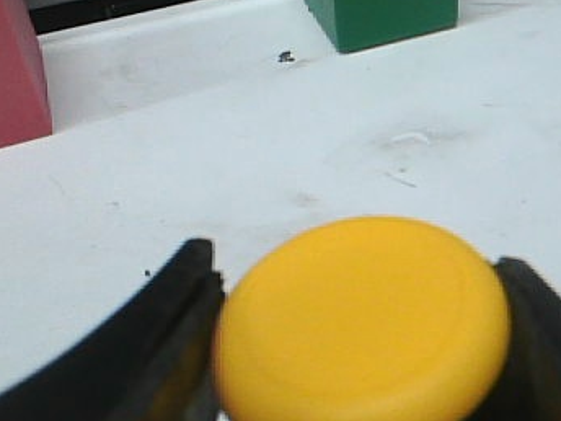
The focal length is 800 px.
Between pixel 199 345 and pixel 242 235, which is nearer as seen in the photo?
pixel 199 345

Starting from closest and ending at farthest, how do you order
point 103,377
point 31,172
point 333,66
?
1. point 103,377
2. point 31,172
3. point 333,66

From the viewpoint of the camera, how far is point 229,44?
30.3cm

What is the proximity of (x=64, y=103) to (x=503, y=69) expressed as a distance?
0.506 ft

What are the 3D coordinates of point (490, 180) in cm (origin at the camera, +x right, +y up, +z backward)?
(6.2, 0.9, -23.4)

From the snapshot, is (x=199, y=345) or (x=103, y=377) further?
(x=199, y=345)

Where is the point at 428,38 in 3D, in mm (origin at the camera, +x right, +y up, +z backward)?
(55, 65, -293)

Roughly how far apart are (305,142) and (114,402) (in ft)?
0.60

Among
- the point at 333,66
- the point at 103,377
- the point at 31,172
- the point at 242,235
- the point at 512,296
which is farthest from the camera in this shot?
the point at 333,66

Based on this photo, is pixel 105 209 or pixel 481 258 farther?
pixel 105 209

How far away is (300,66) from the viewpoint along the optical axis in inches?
11.37

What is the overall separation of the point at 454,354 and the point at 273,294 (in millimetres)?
25

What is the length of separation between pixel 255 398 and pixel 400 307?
21 millimetres

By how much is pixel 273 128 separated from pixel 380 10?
0.201 ft

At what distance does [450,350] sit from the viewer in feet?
0.32

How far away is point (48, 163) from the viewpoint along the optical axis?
0.865ft

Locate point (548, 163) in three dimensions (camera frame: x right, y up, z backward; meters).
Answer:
(0.081, 0.014, -0.236)

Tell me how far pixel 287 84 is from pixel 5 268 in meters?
0.11

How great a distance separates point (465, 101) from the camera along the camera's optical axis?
0.861ft

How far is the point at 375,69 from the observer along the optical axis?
0.925 feet

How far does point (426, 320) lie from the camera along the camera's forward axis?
0.332 feet

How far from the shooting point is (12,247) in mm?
238

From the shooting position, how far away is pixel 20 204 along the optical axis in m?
0.25
